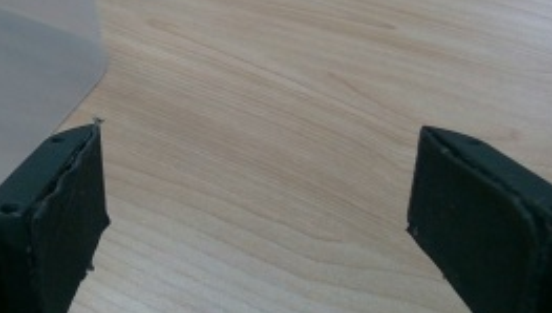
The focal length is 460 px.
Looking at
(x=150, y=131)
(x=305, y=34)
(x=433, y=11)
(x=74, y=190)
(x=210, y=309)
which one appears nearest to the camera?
(x=74, y=190)

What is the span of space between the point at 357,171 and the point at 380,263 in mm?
46

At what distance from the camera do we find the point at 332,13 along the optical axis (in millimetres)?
294

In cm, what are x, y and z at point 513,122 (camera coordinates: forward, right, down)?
(25.3, 12.2, -1.8)

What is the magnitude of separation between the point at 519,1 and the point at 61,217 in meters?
0.337

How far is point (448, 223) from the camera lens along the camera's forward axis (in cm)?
9.2

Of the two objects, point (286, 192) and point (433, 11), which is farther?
point (433, 11)

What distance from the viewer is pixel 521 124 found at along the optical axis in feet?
0.829

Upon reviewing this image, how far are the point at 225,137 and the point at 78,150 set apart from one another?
0.479ft

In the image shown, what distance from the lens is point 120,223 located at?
194mm

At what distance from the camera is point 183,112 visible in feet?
0.767

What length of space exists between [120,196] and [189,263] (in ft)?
0.149

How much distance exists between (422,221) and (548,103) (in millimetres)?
204

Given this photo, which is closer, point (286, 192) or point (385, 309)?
point (385, 309)

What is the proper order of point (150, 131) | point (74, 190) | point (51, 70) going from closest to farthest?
point (74, 190)
point (51, 70)
point (150, 131)

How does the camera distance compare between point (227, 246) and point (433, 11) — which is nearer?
point (227, 246)

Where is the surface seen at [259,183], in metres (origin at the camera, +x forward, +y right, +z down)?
(0.214, -0.009, 0.012)

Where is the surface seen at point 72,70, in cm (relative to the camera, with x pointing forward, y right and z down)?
(21.6, -10.2, -4.3)

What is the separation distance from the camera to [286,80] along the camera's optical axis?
10.03 inches

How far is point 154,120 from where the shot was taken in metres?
0.229

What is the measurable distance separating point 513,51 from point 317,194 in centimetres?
16.3

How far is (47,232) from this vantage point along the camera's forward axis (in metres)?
0.065

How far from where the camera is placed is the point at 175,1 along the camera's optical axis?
28.9 cm
